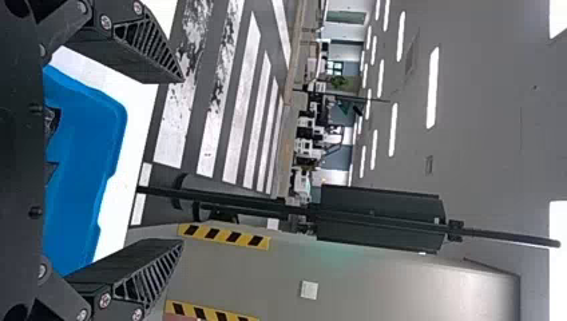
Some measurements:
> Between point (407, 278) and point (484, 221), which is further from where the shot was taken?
Point (484, 221) lies farther out.
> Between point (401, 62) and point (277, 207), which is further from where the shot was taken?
Point (401, 62) lies farther out.
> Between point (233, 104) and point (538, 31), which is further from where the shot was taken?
Point (233, 104) lies farther out.
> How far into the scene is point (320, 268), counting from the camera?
2.30 metres.
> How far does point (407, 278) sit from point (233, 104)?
approx 2.55 metres
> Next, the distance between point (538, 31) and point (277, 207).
Around 2.52 metres.
